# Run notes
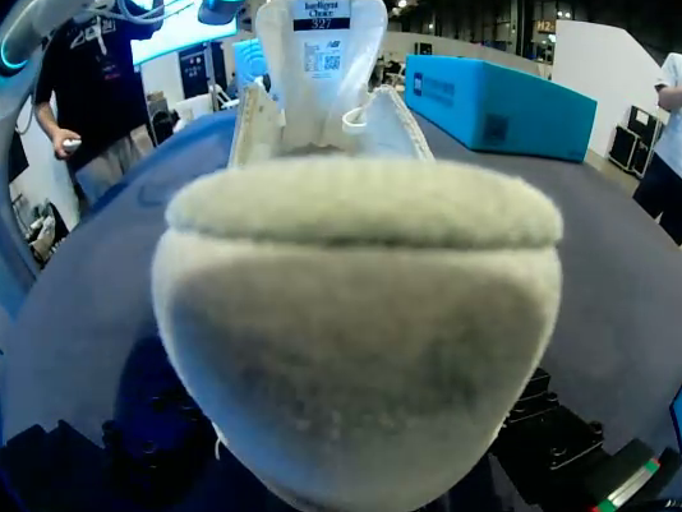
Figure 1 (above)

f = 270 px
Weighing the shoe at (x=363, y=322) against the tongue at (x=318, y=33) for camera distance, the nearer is the shoe.
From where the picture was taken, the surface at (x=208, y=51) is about two hundred seventy-three centimetres away.
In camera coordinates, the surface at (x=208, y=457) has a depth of eight centimetres.
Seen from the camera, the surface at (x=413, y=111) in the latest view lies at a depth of fifty-five centimetres.
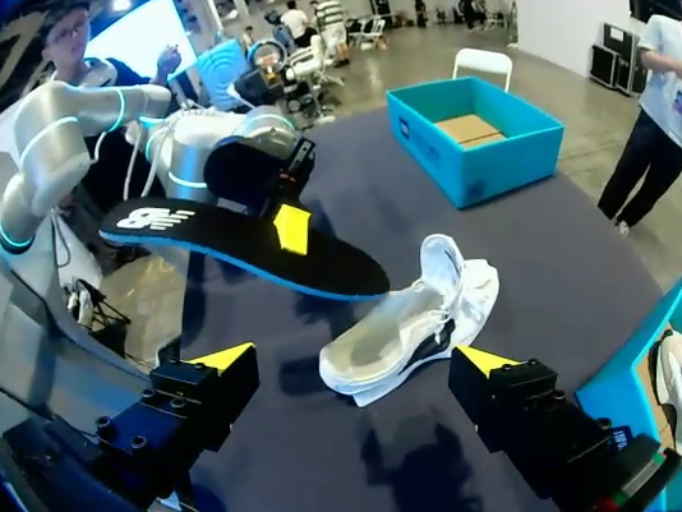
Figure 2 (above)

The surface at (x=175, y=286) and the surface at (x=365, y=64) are four hundred fifty-two centimetres apart.
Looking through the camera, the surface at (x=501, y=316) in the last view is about thirty-six centimetres away.
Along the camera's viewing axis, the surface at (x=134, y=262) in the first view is twenty centimetres out.
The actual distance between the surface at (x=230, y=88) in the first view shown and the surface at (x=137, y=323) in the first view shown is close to four hundred fifty-two centimetres.
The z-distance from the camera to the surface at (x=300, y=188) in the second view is twenty-seven centimetres.
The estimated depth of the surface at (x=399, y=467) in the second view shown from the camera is twenty-seven centimetres.
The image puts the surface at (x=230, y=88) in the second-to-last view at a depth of three hundred forty centimetres.
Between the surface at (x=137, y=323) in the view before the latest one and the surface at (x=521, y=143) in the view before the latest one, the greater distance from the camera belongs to the surface at (x=521, y=143) in the view before the latest one.
